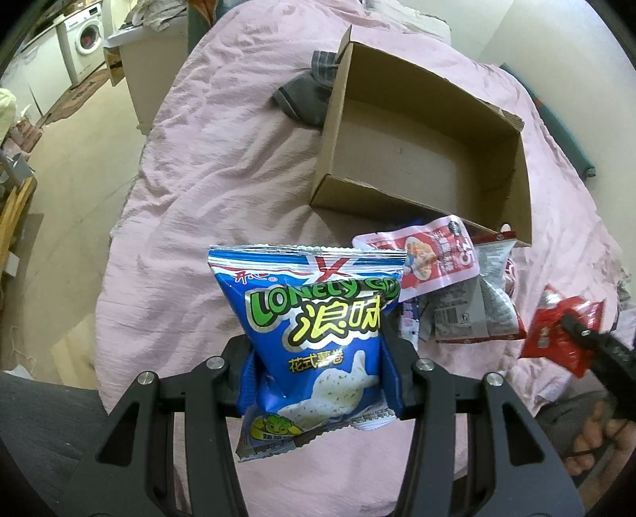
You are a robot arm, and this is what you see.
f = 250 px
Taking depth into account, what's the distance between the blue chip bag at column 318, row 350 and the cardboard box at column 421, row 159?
Just about 31.9 centimeters.
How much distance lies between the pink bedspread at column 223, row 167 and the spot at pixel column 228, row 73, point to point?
Around 21.1 centimeters.
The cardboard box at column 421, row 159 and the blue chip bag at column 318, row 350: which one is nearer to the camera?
It looks like the blue chip bag is nearer.
